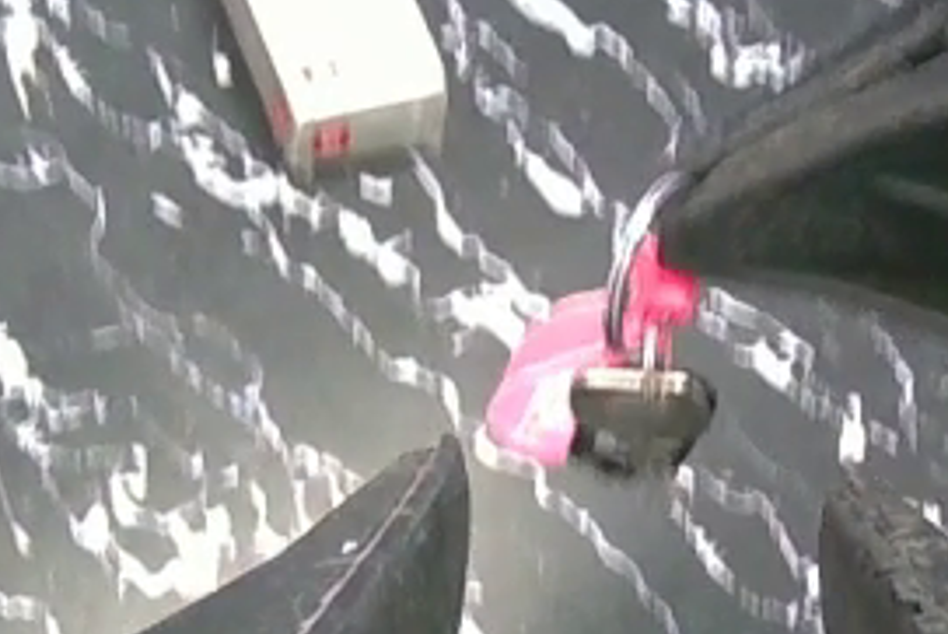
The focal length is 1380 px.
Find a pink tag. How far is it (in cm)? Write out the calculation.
Pixel: (526, 418)
Edges: (518, 452), (592, 293)
Span in pixels = sqrt((592 - 518)**2 + (452 - 293)**2) = 175 px
True span ~ 3.1 cm
Distance = focal length * true span / span in pixels = 1380 * 3.1 / 175 = 24.4 cm
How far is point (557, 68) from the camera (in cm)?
51.8
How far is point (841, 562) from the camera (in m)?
0.132
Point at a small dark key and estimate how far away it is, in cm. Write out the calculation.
Pixel: (645, 415)
Edges: (575, 422), (708, 422)
Span in pixels = 708 - 575 = 133 px
True span ~ 2.3 cm
Distance = focal length * true span / span in pixels = 1380 * 2.3 / 133 = 23.9 cm
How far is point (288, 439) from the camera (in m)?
0.423
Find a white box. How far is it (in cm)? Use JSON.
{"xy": [341, 50], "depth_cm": 44.9}
